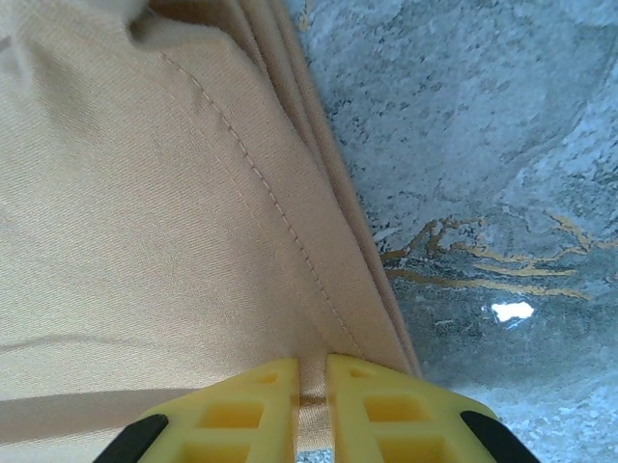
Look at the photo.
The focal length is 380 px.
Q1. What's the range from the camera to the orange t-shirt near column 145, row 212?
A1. 8.4 cm

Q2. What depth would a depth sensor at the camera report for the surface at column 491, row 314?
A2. 8.4 cm

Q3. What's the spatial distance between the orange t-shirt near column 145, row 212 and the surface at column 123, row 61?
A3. 3.1 cm

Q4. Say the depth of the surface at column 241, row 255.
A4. 8.4 cm

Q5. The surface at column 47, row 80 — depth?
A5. 7.3 cm

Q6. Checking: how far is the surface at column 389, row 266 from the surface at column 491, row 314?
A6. 2.5 cm

